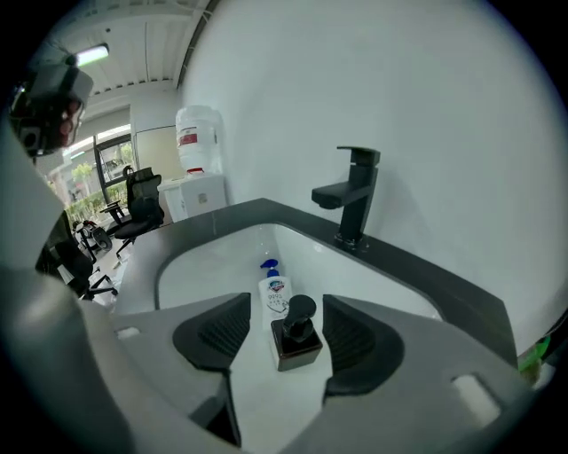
### Tell me how far it is between the sink at x=373, y=276 and pixel x=244, y=214. Roughly is fine. Don't use digits.
Thirty-seven centimetres.

### Range to pixel x=336, y=186? Roughly is fine. Don't use digits.
Eighteen centimetres.

